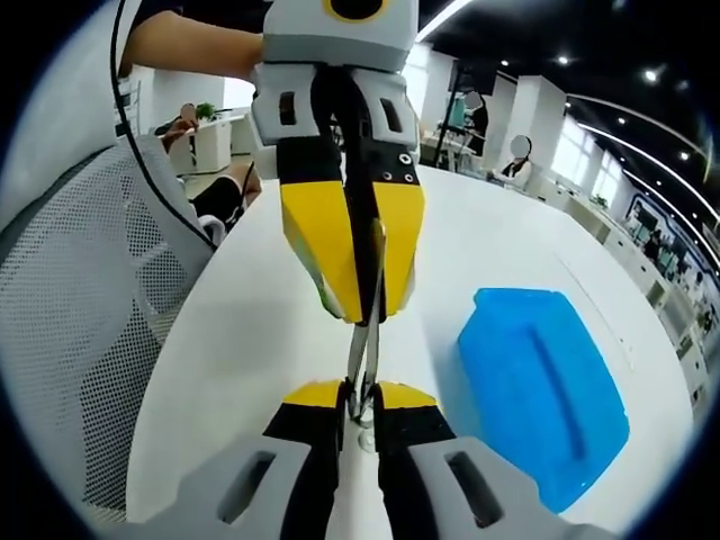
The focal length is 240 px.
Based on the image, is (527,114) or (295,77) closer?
(295,77)

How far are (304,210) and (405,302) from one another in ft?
0.155

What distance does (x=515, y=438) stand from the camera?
0.298ft

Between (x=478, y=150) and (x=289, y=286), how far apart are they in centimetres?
232.7

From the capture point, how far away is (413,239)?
83 millimetres

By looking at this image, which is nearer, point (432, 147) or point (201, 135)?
point (432, 147)

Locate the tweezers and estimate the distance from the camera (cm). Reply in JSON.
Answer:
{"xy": [367, 327], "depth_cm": 8.6}

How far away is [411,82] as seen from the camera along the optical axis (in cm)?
294.0

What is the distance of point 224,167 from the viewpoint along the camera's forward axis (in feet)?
8.910

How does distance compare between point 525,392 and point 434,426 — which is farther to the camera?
point 525,392

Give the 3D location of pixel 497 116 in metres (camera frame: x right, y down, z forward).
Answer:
(2.473, -2.905, 3.100)

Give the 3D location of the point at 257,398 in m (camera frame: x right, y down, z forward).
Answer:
(-0.067, 0.079, 0.127)

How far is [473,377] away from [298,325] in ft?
0.458

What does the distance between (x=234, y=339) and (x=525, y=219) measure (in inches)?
25.53

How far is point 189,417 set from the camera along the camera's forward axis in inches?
4.00

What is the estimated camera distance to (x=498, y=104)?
295.1 centimetres

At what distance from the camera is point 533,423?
82 millimetres

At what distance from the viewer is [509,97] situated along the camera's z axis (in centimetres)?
281.0
